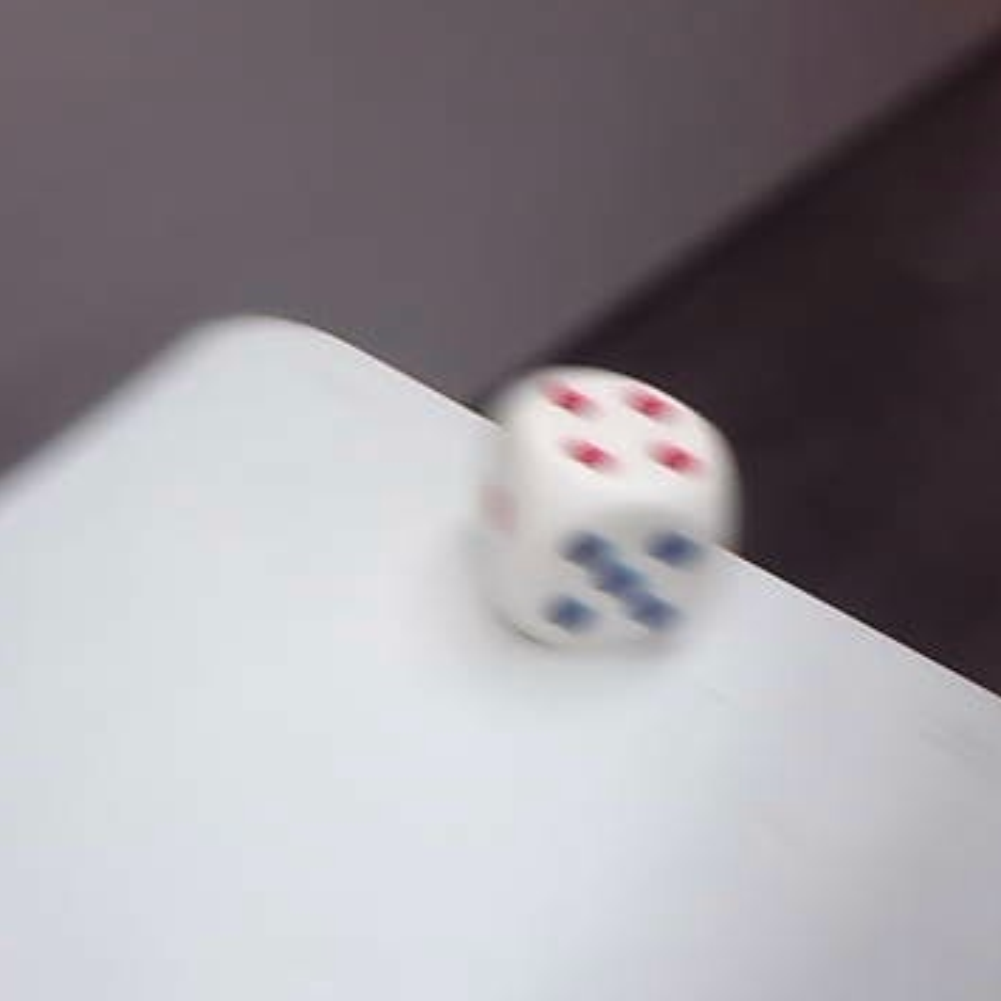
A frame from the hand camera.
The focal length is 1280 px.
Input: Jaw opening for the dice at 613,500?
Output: 99 mm.
